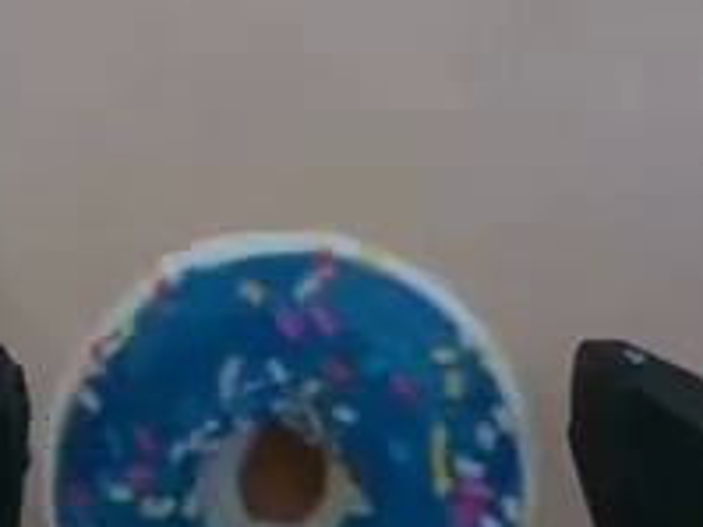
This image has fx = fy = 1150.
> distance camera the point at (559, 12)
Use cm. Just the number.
12.7
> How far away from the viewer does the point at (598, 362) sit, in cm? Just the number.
10.7
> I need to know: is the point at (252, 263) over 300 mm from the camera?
no
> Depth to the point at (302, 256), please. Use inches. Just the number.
4.4
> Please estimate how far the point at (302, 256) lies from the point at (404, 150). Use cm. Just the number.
2.2
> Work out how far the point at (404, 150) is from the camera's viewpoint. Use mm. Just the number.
127
